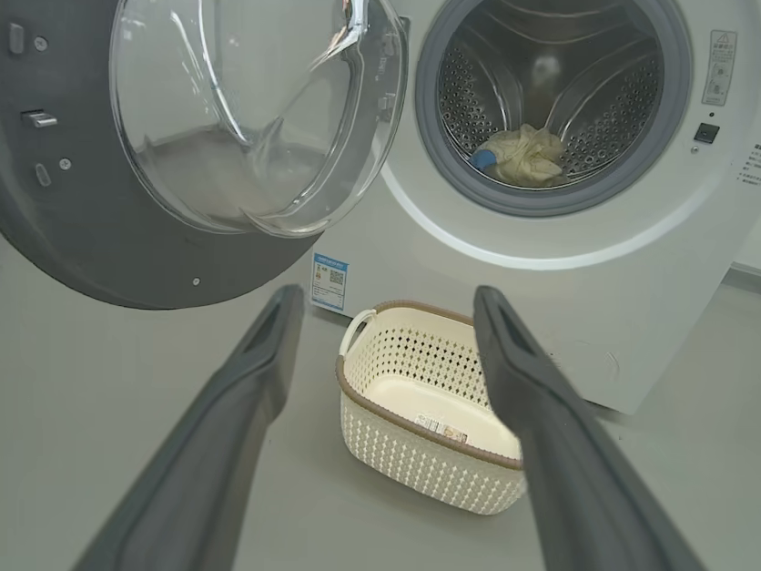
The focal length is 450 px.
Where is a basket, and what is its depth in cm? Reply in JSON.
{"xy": [424, 431], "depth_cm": 48.3}
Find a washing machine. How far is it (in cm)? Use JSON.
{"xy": [226, 82], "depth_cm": 32.0}
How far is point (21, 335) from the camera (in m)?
0.720
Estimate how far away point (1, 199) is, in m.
0.272
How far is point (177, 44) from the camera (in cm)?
29.7
